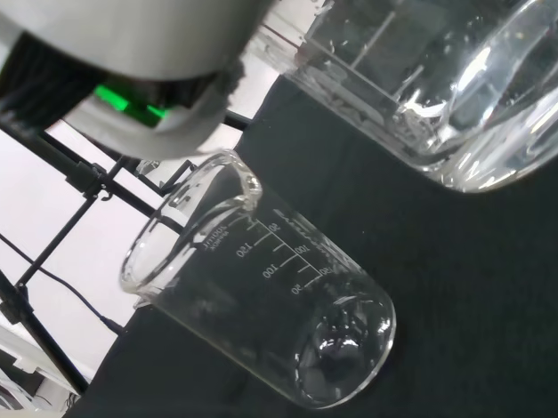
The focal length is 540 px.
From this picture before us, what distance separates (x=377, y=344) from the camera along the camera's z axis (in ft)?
0.754

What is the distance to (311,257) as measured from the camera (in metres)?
0.220

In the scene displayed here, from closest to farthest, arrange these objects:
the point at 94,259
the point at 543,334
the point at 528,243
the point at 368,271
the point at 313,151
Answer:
the point at 543,334 → the point at 528,243 → the point at 368,271 → the point at 313,151 → the point at 94,259

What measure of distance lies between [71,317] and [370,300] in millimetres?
1783

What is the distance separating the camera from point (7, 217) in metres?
1.881

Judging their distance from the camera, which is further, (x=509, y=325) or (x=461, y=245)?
(x=461, y=245)

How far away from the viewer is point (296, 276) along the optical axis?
0.215m

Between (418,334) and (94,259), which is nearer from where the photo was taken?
(418,334)

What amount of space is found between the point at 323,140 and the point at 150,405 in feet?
0.802

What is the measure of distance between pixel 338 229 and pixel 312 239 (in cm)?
10.7

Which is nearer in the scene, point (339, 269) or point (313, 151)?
point (339, 269)

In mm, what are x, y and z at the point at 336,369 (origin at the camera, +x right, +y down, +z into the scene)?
(25, 69, 235)

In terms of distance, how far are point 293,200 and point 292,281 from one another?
20.4 centimetres

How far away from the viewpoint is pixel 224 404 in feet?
0.945

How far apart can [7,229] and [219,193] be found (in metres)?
1.907

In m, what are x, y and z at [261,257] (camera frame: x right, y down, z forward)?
(-0.007, 0.018, 0.206)

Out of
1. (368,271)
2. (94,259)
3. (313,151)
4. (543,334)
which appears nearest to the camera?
(543,334)

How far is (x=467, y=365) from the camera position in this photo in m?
0.193

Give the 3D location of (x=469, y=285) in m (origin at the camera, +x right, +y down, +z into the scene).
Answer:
(0.076, 0.031, 0.219)

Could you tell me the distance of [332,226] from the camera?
1.112ft

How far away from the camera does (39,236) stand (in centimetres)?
192.4

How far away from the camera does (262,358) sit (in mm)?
224

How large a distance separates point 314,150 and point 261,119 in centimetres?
22.8
